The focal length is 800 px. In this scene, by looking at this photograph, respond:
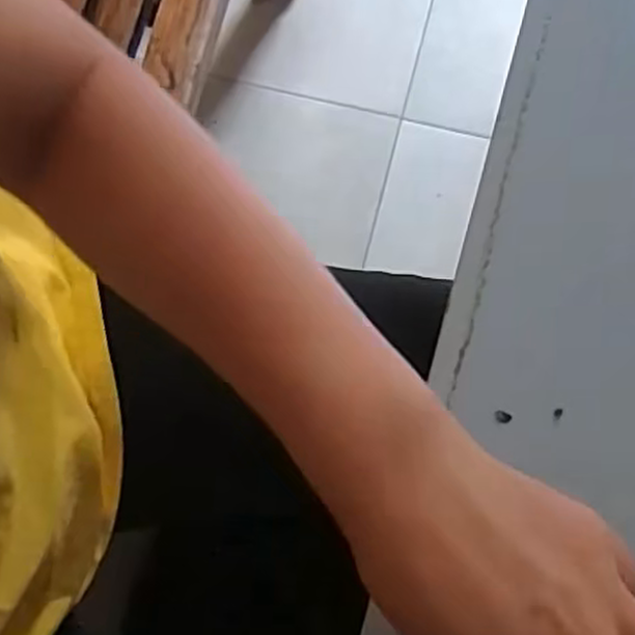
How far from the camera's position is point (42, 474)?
37.7cm

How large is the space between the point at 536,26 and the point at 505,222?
101 mm

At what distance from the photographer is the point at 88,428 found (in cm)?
40.9

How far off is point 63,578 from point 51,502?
0.073 m

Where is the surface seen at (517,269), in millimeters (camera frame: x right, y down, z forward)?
(88, -21, 339)

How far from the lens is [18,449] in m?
0.361

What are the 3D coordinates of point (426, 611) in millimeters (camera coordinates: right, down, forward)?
(35, 93, 248)

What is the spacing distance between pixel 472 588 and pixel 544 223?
0.556 feet

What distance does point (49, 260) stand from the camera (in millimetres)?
454

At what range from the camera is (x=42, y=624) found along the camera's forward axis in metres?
0.433

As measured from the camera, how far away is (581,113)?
0.354 meters

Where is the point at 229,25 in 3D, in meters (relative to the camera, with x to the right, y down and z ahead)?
(-0.114, -0.395, 1.099)

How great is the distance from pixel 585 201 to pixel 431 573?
182 millimetres

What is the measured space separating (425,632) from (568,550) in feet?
0.171

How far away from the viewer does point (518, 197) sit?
0.349 meters

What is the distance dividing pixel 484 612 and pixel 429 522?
1.25 inches

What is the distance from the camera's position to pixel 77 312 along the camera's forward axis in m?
0.455

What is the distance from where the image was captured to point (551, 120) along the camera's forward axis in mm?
356
